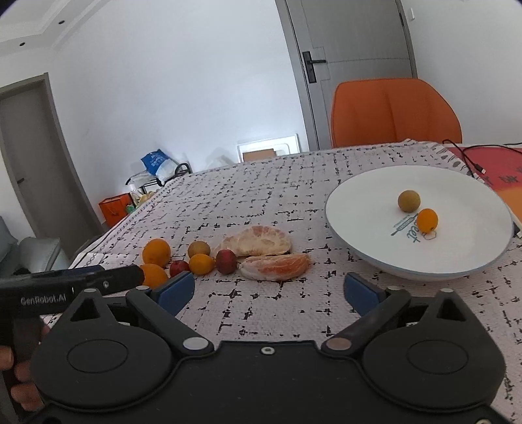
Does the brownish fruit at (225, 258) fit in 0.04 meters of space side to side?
yes
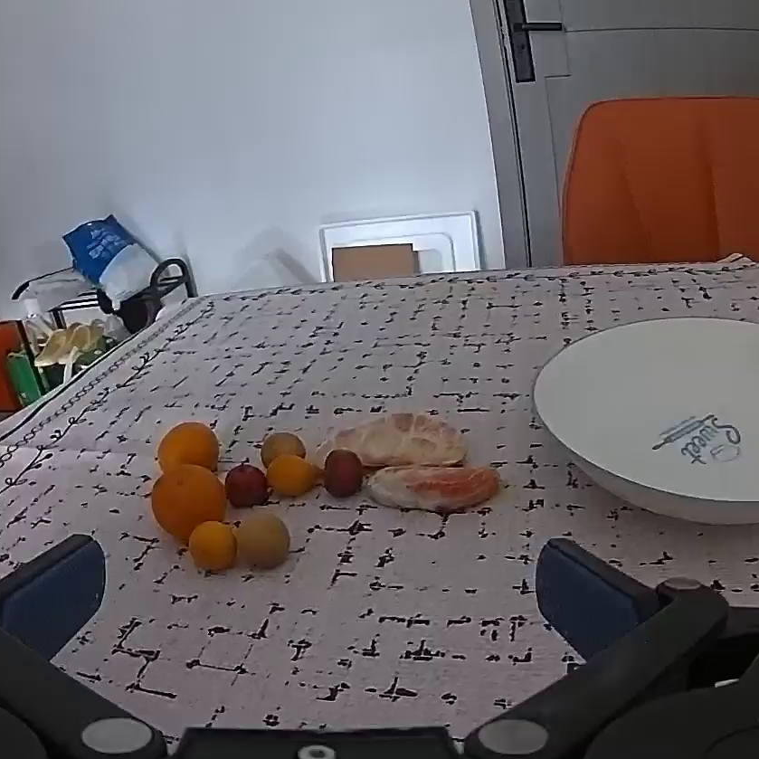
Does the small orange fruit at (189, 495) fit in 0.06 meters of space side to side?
yes
